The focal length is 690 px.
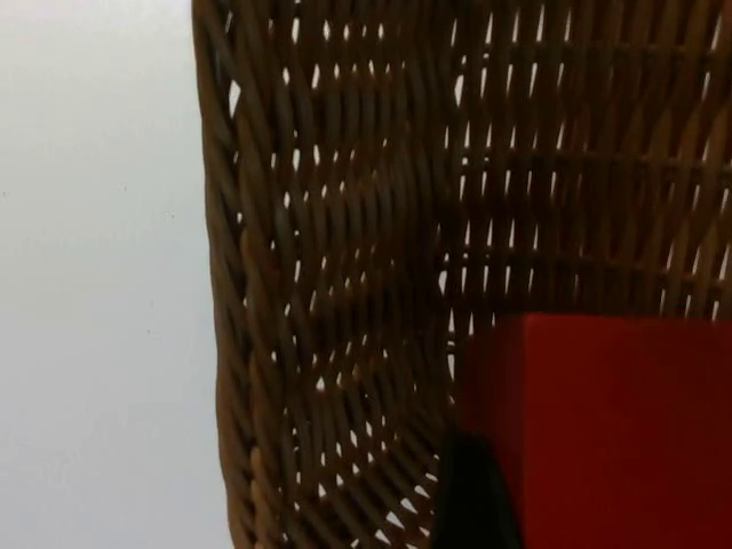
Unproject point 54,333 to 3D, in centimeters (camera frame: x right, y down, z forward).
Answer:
(-12.0, 1.5, 27.1)

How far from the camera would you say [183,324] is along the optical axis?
0.879ft

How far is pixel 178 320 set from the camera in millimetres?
268

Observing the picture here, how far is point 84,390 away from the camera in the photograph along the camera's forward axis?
26.8 cm

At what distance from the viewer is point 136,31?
11.01 inches

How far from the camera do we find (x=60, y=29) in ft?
0.926

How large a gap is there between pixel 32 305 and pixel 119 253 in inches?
1.55

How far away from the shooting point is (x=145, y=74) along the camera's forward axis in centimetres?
27.8

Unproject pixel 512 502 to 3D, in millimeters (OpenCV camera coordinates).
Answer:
(20, 28, 93)

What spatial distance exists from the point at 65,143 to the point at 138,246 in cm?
5.1

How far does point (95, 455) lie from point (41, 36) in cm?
16.8

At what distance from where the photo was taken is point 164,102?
0.276 meters

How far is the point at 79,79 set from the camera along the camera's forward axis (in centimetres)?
28.0

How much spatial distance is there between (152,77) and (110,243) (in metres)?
0.068
